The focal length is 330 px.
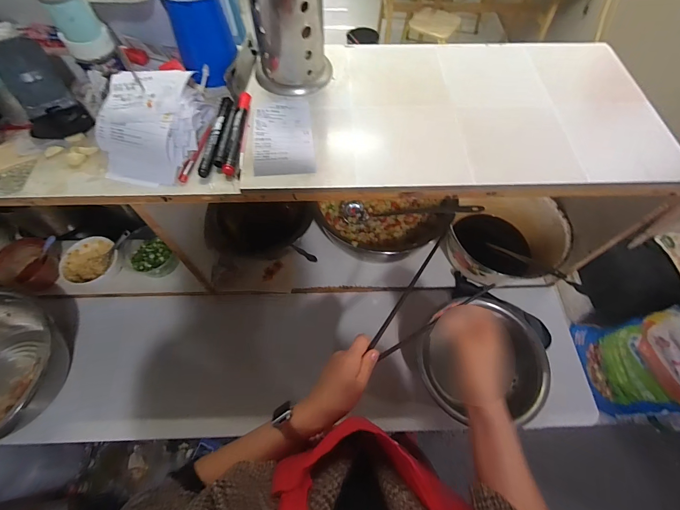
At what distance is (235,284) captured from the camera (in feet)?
2.352

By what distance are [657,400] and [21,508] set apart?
202.0cm

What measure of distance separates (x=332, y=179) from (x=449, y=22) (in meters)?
2.433

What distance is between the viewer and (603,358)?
1.420 m

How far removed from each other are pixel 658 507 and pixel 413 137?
2.065 metres

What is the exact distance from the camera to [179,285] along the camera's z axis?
766 millimetres

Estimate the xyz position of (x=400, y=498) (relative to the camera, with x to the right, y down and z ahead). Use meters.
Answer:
(0.053, 0.215, 0.294)

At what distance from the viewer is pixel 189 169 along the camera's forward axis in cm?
44.3

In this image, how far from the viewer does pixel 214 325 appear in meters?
0.694

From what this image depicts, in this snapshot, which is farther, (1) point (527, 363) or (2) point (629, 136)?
(1) point (527, 363)

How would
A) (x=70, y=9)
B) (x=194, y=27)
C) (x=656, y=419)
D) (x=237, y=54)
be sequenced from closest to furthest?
(x=70, y=9), (x=194, y=27), (x=237, y=54), (x=656, y=419)

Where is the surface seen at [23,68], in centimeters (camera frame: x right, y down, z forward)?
(-41.1, -24.2, 43.3)

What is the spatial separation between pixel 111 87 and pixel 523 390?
2.606ft

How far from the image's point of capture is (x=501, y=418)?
0.408m

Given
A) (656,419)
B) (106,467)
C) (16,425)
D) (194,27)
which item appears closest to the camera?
(194,27)

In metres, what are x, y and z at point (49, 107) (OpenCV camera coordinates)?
(-0.384, -0.195, 0.441)

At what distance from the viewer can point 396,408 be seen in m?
0.626

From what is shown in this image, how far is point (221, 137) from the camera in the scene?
460 millimetres

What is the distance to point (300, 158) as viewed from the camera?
1.414 feet

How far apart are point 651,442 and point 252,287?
1.911 m

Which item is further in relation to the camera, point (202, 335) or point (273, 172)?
point (202, 335)

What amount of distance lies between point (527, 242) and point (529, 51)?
1.213ft

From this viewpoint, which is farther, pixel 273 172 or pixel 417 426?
pixel 417 426
